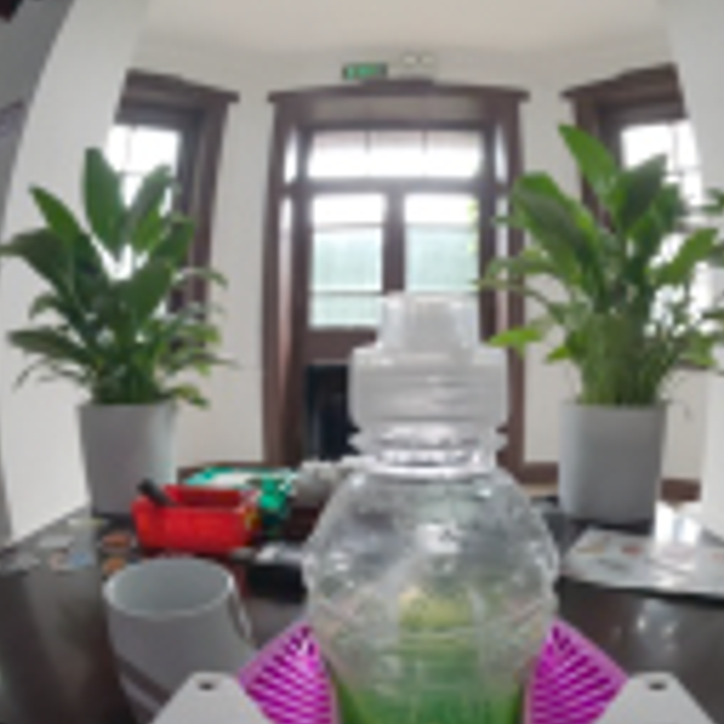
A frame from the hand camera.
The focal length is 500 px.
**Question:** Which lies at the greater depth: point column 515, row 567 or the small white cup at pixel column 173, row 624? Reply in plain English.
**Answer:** The farther one is the small white cup at pixel column 173, row 624.

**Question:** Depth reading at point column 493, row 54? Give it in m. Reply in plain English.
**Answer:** Estimated at 3.323 meters.

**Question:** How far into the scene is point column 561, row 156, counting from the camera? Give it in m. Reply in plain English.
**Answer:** Maybe 3.300 meters.

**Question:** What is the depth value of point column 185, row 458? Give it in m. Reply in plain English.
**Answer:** Point column 185, row 458 sits about 3.734 meters away.

